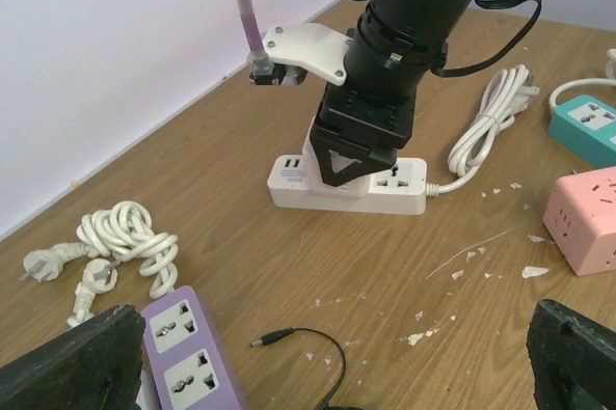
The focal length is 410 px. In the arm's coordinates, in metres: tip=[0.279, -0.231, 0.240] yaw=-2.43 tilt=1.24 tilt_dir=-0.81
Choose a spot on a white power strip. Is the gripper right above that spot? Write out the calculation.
White power strip: pixel (398, 190)
Going straight down, the gripper lands: below the image
Offset right in the image ≈ 0.033 m
Offset up in the image ≈ 0.221 m
Image right, in the arm's axes = (cos(yaw), sin(yaw)) = (cos(-2.43), sin(-2.43)) = (-0.757, -0.653)
Image up, in the arm's axes = (-sin(yaw), cos(yaw)) = (0.653, -0.757)
Move = offset right · image right + offset up · image up = 0.033 · (-0.757, -0.653) + 0.221 · (0.653, -0.757) = (0.119, -0.189) m
Goal = tip + move = (0.279, -0.231) + (0.119, -0.189) = (0.398, -0.420) m
Distance to move = √(0.119² + (-0.189)²) = 0.223 m
Lined up (within 0.02 m)? 0.223 ≥ 0.02, so no
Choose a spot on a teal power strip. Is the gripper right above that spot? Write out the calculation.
Teal power strip: pixel (585, 125)
Going straight down, the gripper lands: below the image
Offset right in the image ≈ 0.226 m
Offset up in the image ≈ 0.278 m
Image right, in the arm's axes = (cos(yaw), sin(yaw)) = (cos(-2.43), sin(-2.43)) = (-0.757, -0.653)
Image up, in the arm's axes = (-sin(yaw), cos(yaw)) = (0.653, -0.757)
Move = offset right · image right + offset up · image up = 0.226 · (-0.757, -0.653) + 0.278 · (0.653, -0.757) = (0.010, -0.358) m
Goal = tip + move = (0.279, -0.231) + (0.010, -0.358) = (0.289, -0.589) m
Distance to move = √(0.010² + (-0.358)²) = 0.358 m
Lined up (within 0.02 m)? 0.358 ≥ 0.02, so no
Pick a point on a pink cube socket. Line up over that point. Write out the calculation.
Pink cube socket: pixel (604, 218)
Going straight down, the gripper lands: below the image
Offset right in the image ≈ 0.175 m
Offset up in the image ≈ 0.145 m
Image right, in the arm's axes = (cos(yaw), sin(yaw)) = (cos(-2.43), sin(-2.43)) = (-0.757, -0.653)
Image up, in the arm's axes = (-sin(yaw), cos(yaw)) = (0.653, -0.757)
Move = offset right · image right + offset up · image up = 0.175 · (-0.757, -0.653) + 0.145 · (0.653, -0.757) = (-0.038, -0.224) m
Goal = tip + move = (0.279, -0.231) + (-0.038, -0.224) = (0.241, -0.455) m
Distance to move = √((-0.038)² + (-0.224)²) = 0.227 m
Lined up to begin with (within 0.02 m)? 0.227 ≥ 0.02, so no
